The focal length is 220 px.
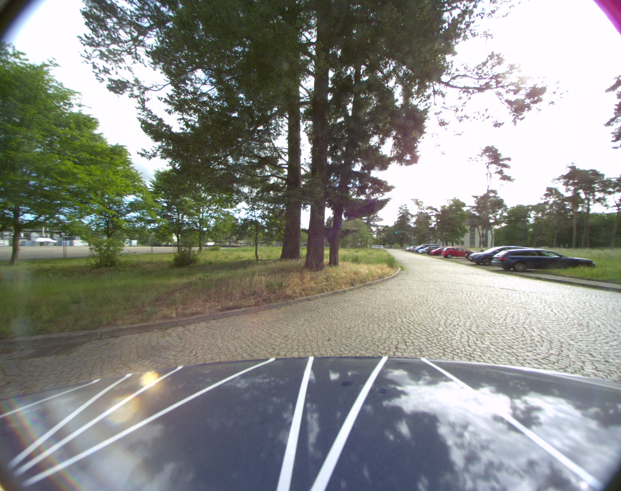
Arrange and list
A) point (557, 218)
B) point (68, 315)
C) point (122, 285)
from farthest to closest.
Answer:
point (557, 218), point (122, 285), point (68, 315)

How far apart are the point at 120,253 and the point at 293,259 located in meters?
9.16

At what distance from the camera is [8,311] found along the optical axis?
15.3ft

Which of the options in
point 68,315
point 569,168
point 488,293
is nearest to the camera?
point 68,315

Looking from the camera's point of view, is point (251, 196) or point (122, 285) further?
point (251, 196)

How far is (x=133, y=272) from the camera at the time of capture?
36.3 feet

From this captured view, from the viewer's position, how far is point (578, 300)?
705 centimetres

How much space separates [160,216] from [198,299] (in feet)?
70.9

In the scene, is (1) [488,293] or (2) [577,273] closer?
(1) [488,293]

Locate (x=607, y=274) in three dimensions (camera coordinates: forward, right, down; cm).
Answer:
(1015, 1377, 125)

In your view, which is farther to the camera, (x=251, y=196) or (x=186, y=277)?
(x=251, y=196)

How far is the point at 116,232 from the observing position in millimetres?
18896

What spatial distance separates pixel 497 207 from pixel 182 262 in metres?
82.9

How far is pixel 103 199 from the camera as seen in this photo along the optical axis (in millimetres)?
16216

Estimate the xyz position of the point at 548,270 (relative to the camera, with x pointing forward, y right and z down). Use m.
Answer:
(13.13, 14.27, 1.37)

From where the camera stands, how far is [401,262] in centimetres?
2230

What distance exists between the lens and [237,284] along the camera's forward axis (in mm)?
6879

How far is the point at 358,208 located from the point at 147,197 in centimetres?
1889

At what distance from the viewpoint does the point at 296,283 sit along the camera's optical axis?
7.41 metres

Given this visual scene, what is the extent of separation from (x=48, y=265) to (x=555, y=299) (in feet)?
79.6

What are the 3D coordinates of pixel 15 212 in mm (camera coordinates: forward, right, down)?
(11024, -14958, -1795)

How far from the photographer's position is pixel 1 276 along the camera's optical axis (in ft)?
27.6

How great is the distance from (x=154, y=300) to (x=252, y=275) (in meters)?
3.56
